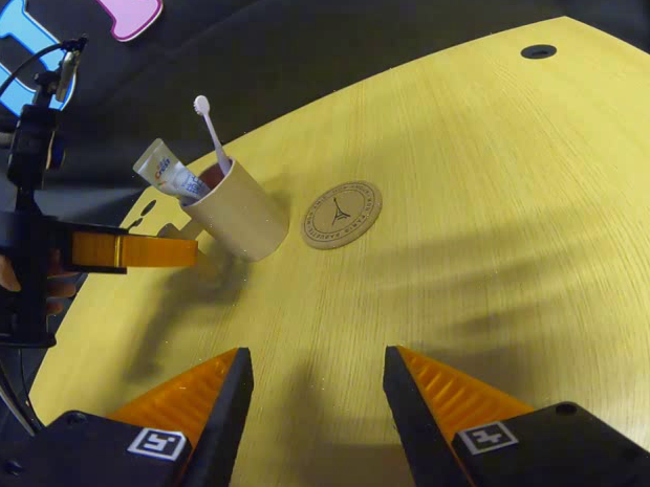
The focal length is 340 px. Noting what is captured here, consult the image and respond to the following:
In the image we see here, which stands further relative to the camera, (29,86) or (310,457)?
(29,86)

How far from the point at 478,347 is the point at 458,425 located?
9.5cm

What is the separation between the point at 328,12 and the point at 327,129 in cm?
22.2

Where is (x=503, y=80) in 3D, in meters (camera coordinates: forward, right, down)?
(0.319, 0.222, -0.215)

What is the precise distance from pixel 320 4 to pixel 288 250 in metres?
0.425

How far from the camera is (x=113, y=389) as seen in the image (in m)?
0.326

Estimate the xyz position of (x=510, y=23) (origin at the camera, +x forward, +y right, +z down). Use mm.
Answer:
(384, 326, -403)

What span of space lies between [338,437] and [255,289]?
18.2cm

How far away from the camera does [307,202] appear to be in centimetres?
36.7

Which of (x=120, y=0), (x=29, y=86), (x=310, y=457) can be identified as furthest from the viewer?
(x=29, y=86)

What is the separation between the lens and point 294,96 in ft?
1.846

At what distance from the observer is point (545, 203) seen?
201mm

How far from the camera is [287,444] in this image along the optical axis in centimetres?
18.5

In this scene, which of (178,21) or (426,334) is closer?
(426,334)

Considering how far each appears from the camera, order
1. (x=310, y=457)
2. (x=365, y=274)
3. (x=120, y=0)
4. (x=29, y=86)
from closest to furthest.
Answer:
(x=310, y=457) → (x=365, y=274) → (x=120, y=0) → (x=29, y=86)

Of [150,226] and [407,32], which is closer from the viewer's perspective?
[407,32]

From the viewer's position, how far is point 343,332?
23.0cm

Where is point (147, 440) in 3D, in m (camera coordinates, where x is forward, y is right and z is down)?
(0.070, -0.048, 0.066)

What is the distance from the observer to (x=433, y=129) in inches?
13.10

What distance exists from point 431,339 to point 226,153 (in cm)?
59.4

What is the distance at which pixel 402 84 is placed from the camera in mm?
447

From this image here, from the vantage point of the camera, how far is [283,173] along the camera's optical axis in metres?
0.451

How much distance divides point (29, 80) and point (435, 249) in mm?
827
